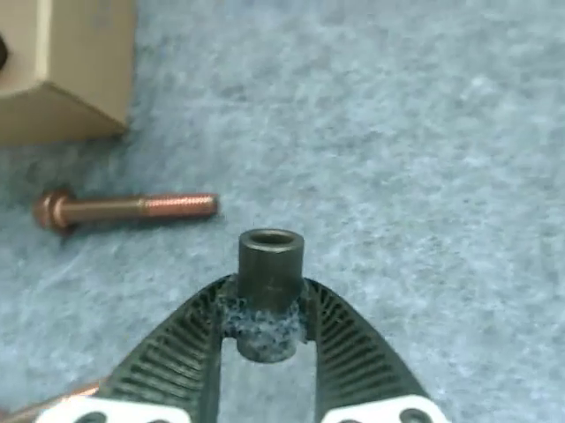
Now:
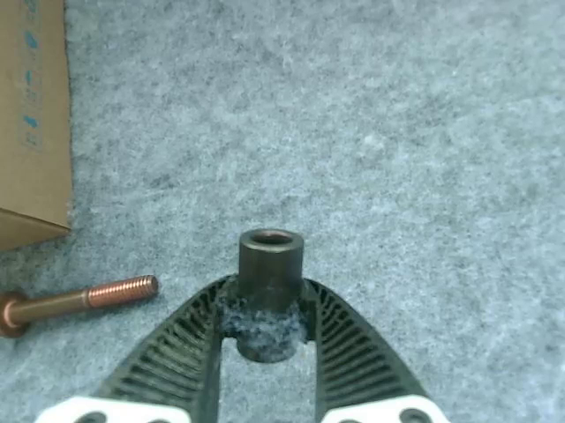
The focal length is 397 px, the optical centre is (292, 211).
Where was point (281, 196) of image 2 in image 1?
[364, 131]
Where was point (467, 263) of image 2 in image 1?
[554, 232]
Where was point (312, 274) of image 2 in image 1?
[385, 220]
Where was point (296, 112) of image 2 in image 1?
[397, 36]
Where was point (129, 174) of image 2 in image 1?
[197, 78]
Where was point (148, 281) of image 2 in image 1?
[208, 200]
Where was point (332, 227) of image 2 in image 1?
[415, 173]
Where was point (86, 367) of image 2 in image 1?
[135, 276]
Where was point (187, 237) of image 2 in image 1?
[254, 158]
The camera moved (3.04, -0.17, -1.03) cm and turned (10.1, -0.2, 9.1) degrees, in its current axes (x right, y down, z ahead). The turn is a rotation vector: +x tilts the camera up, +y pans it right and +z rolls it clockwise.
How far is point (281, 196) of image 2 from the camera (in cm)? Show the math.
Same point in image 1: (364, 131)
Lens distortion: small
Corrected for the turn = (364, 131) rotated by (-10.1, 0.2, -9.1) degrees = (356, 192)
Disparity in x = 356 - 281 = 75 px
Pixels from centre = 356 - 292 = 64 px
Depth = (focal length * move right - pixels from centre * move ahead) / disparity = (397 * 3.04 - 64 * (-1.03)) / 75 = (1206.88 - (-65.92)) / 75 = 1272.8 / 75 = 17.0 cm
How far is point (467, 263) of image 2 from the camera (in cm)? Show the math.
Same point in image 1: (554, 232)
Lens distortion: small
Corrected for the turn = (554, 232) rotated by (-10.1, 0.2, -9.1) degrees = (566, 260)
Disparity in x = 566 - 467 = 99 px
Pixels from centre = 566 - 292 = 274 px
Depth = (focal length * move right - pixels from centre * move ahead) / disparity = (397 * 3.04 - 274 * (-1.03)) / 99 = (1206.88 - (-282.22)) / 99 = 1489.1 / 99 = 15.0 cm
